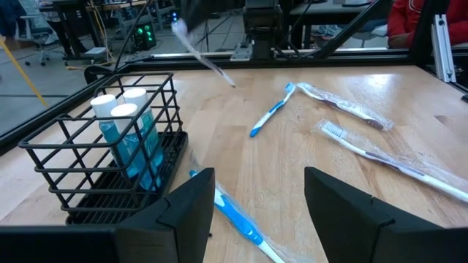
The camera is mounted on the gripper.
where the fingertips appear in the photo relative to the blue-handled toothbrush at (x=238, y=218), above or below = above
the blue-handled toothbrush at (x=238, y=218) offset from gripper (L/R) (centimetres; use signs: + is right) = -0.9
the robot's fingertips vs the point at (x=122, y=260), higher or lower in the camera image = higher
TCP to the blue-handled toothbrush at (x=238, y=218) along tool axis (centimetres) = 7.8
